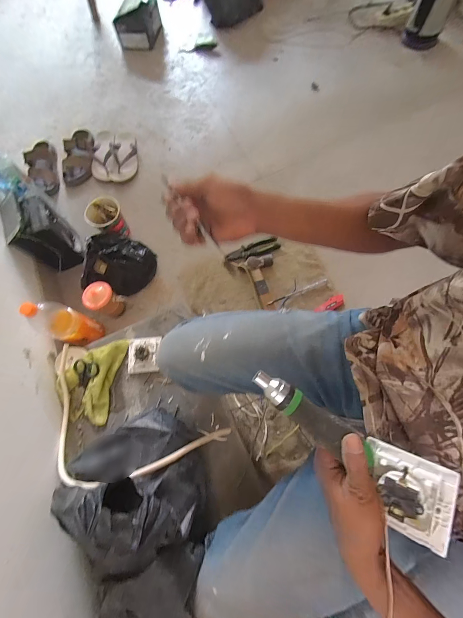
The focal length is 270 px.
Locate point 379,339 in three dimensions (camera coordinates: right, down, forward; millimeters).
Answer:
(226, 46, 406)

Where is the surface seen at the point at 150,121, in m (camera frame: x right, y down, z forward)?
(-0.319, -0.739, 1.052)

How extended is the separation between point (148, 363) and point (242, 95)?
112.3 cm

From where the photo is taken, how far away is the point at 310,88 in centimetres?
106.2

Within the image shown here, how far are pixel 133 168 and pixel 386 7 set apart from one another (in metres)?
1.312

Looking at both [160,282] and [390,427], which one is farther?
[160,282]

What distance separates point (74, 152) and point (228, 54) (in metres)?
0.776

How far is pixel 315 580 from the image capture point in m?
0.388

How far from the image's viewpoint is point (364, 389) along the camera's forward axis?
40.7 cm

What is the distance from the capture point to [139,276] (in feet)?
2.786

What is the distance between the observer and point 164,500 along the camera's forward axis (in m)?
0.485

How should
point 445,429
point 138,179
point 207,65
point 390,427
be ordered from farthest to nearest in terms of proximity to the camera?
point 207,65 → point 138,179 → point 390,427 → point 445,429

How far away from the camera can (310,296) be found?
0.809m

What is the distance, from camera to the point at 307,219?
1.251 ft

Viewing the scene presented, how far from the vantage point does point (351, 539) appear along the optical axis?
26.9cm

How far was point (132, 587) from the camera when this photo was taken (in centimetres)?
42.6

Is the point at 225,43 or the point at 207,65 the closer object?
the point at 207,65

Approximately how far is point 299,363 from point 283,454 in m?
0.350

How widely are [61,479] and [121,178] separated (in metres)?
0.933

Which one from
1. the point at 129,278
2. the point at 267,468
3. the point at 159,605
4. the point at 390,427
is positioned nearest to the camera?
the point at 390,427

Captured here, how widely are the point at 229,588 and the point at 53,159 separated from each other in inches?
52.12

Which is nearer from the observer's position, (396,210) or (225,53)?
(396,210)

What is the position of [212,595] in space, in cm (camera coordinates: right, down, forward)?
(-2.9, 45.2, 42.2)
